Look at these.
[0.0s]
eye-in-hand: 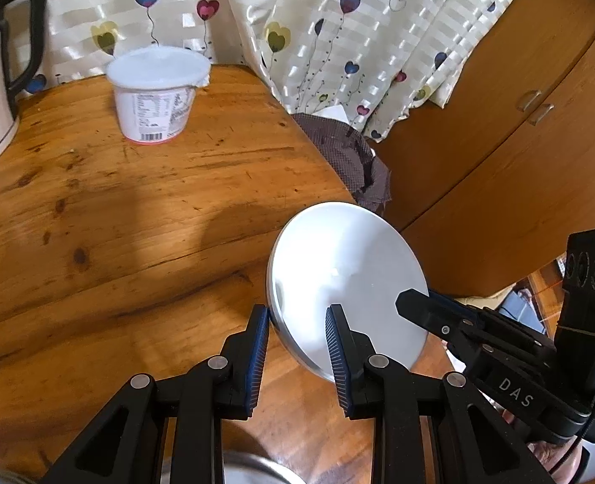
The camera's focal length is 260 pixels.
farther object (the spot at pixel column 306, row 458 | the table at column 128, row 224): The table at column 128, row 224.
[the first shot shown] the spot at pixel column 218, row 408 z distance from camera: 6.4 cm.
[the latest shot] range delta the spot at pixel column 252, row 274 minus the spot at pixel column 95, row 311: 7.5 cm.
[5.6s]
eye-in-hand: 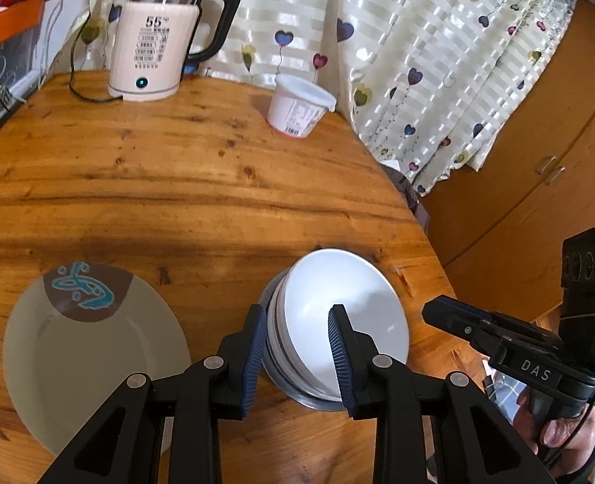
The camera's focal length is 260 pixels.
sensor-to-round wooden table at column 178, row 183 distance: 27.3 cm.
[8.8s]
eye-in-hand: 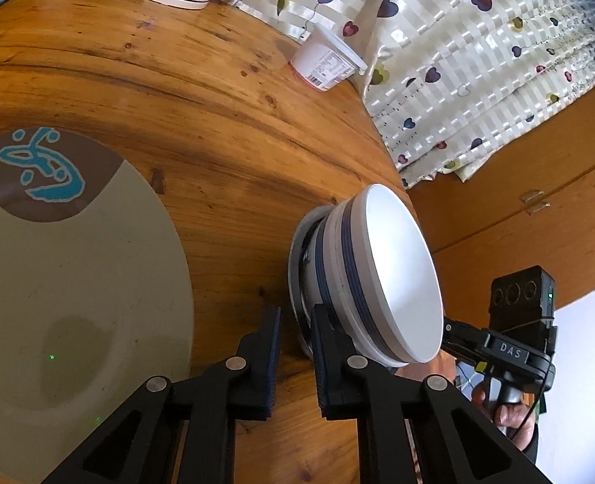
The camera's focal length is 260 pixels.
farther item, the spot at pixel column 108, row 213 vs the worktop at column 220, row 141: The worktop at column 220, row 141.
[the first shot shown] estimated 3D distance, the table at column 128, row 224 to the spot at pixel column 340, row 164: 54.5 cm.
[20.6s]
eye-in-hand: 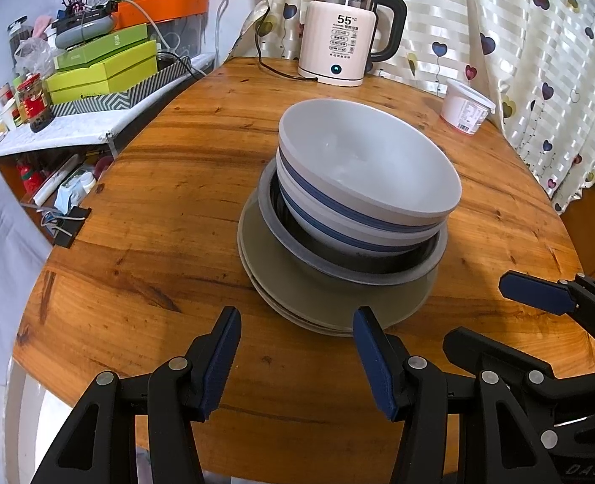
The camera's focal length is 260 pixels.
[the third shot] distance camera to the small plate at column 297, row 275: 13.4 cm.
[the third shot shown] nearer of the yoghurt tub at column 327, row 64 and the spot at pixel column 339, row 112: The yoghurt tub at column 327, row 64.
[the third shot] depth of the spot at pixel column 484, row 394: 16.1 cm.
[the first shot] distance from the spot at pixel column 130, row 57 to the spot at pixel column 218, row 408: 33.0 cm.
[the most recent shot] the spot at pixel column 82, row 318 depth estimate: 14.7 cm.
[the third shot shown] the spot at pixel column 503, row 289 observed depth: 22.0 cm.
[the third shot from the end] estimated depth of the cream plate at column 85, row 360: 11.9 cm.
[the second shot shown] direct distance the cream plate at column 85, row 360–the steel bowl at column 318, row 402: 16.7 cm.
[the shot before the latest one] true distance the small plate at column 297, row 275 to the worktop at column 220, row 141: 12.8 cm.
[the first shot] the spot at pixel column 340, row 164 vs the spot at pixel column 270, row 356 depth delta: 44.2 cm.
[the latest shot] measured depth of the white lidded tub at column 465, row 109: 38.1 cm.
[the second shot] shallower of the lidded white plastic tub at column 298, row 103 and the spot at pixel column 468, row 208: The lidded white plastic tub at column 298, row 103.
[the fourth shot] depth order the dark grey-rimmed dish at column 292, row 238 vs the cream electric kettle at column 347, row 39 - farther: The cream electric kettle.
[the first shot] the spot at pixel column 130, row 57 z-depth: 18.8 cm.
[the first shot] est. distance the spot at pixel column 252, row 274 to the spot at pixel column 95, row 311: 14.3 cm.
